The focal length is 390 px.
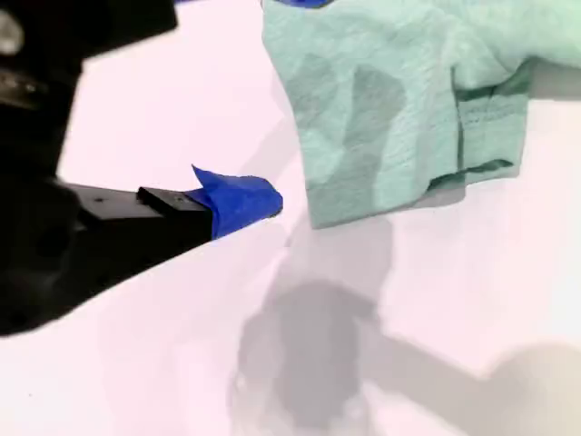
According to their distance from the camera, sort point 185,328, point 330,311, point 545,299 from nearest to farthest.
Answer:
point 545,299 → point 330,311 → point 185,328

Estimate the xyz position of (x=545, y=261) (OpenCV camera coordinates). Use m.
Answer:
(0.058, 0.014, 0.099)

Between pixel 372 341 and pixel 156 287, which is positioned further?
pixel 156 287

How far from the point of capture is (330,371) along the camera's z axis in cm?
13.5

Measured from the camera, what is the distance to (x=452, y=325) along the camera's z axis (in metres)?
0.111

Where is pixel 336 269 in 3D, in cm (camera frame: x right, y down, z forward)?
(0.9, 2.3, 13.6)

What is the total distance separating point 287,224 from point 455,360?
0.249ft

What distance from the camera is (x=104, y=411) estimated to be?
0.230 metres

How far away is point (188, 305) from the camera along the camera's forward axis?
18.9 cm

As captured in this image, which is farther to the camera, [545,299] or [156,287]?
[156,287]

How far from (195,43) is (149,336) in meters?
0.168

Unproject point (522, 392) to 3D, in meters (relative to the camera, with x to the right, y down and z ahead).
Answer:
(0.052, 0.049, 0.098)

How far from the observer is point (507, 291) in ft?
0.338

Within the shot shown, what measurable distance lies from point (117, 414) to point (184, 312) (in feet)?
0.287

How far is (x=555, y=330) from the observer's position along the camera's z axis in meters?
0.096

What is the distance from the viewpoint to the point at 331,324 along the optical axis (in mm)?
135

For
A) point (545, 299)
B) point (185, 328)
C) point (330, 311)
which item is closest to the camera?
point (545, 299)

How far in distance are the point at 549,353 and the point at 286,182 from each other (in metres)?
0.102

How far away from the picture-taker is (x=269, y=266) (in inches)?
6.19

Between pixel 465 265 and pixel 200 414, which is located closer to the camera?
pixel 465 265

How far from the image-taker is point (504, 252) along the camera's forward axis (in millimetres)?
104

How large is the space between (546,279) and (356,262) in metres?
0.054

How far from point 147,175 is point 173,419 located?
0.449 feet
